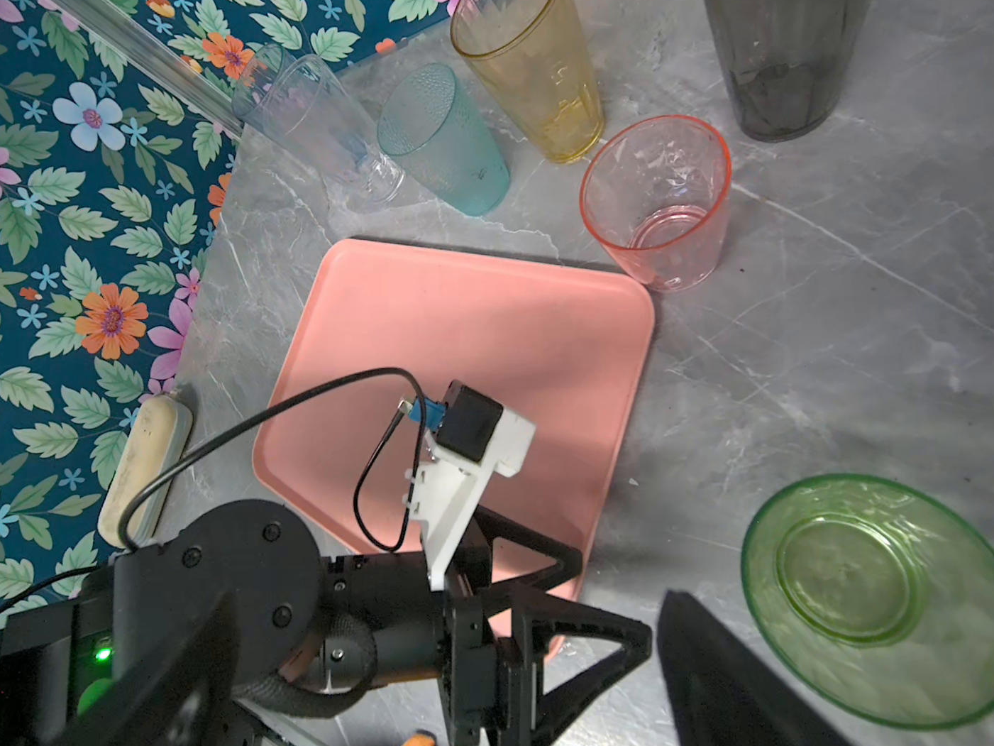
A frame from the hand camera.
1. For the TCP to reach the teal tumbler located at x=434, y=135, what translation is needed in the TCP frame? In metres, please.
Shift 0.002 metres to the left, 0.061 metres up and 0.325 metres forward.
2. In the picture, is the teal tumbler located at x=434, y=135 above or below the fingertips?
The teal tumbler located at x=434, y=135 appears above the fingertips in the picture.
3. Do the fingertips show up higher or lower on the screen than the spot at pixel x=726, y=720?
The fingertips are higher in the photo.
